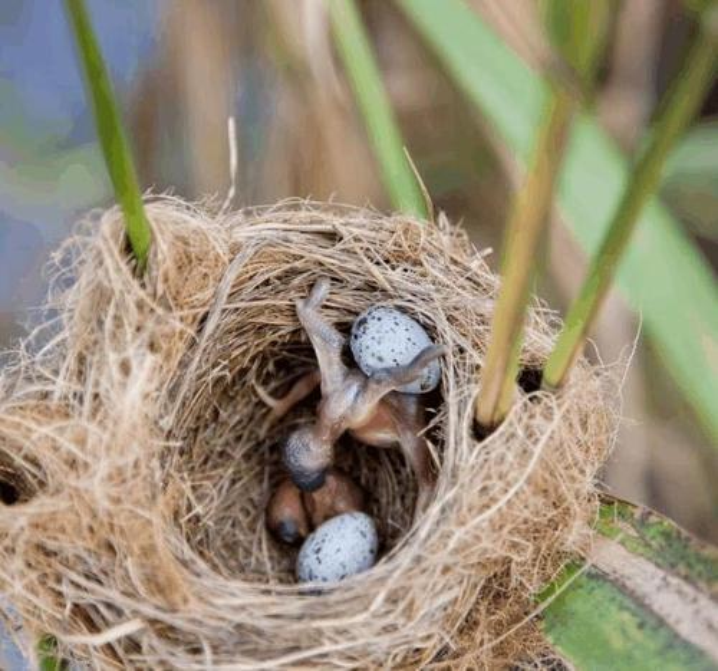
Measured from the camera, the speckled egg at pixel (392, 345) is 31 centimetres away.
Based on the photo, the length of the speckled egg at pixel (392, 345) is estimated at 2 centimetres.
